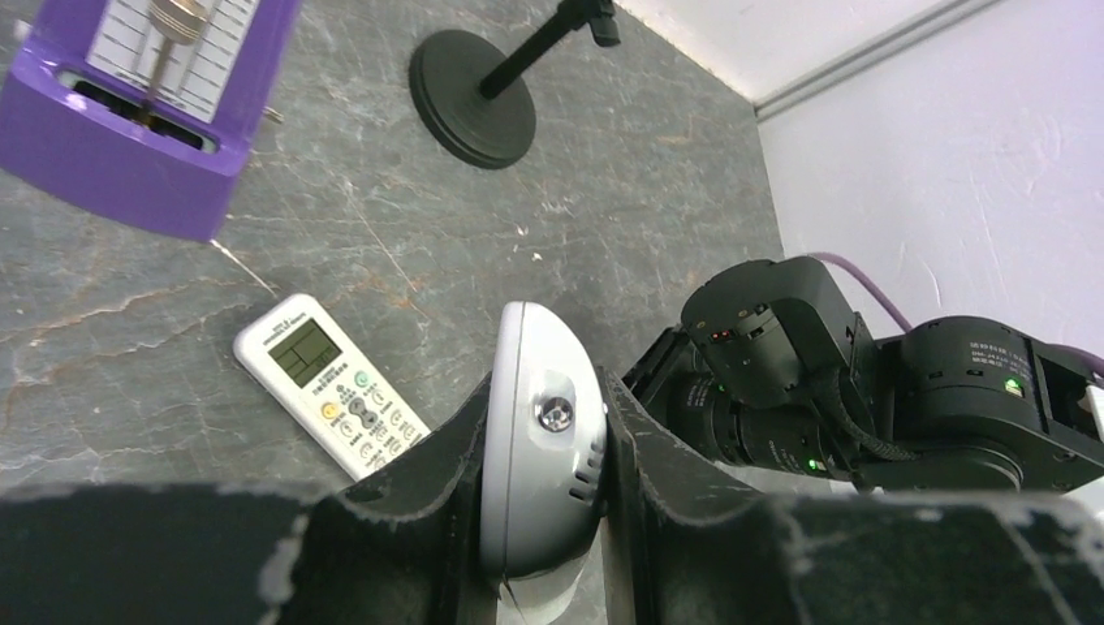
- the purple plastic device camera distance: 23.0 cm
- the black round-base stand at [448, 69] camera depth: 42.4 cm
